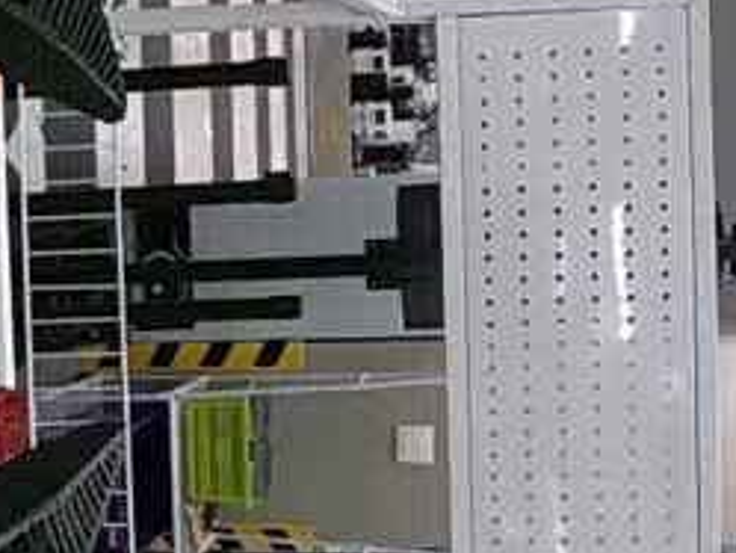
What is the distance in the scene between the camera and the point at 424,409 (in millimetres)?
2117

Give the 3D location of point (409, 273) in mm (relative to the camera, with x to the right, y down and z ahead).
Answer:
(88, -7, 1364)

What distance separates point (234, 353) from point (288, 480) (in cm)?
47.0

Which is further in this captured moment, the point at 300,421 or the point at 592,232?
the point at 300,421

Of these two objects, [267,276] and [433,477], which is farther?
[433,477]

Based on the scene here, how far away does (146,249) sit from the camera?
2274mm

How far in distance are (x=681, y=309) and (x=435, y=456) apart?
1755 millimetres

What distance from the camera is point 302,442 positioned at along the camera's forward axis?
2178 millimetres

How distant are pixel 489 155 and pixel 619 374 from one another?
0.595 ft

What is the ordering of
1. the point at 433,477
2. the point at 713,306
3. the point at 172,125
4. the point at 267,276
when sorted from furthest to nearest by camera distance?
the point at 172,125 → the point at 433,477 → the point at 267,276 → the point at 713,306

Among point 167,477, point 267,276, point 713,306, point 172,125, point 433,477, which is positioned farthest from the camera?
point 172,125

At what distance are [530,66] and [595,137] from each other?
0.068m

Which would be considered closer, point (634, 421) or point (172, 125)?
point (634, 421)

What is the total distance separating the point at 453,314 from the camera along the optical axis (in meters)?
0.461

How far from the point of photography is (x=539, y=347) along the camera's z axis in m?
0.458

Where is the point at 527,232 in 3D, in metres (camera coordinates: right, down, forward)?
(0.114, -0.032, 0.454)

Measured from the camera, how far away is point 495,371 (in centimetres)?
46.2

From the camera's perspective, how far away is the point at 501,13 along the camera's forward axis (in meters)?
0.446

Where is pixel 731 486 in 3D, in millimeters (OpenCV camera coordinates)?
(1155, 667, 2012)

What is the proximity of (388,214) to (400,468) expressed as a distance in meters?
0.849

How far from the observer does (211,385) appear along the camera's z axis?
2.106 meters

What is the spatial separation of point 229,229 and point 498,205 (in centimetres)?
190.6

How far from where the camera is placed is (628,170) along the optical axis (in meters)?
0.446
